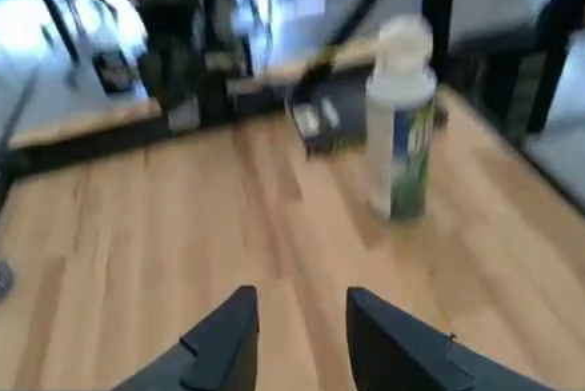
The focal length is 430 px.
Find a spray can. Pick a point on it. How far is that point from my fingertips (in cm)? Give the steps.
Where the fingertips would meet: at (305, 310), depth ~ 11.0 cm
Spray can: at (403, 82), depth ~ 38.7 cm
Forward = object depth - fingertip depth = 38.7 - 11.0 = 27.7 cm
Right of the fingertips ~ 11.4 cm
Down from the fingertips ~ -15.6 cm
Straight-line distance = sqrt(forward**2 + right**2 + down**2) = sqrt(27.7**2 + 11.4**2 + (-15.6)**2) = 33.8 cm
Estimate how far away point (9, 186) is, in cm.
71.6
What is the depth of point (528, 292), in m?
0.382
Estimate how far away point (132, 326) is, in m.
0.472
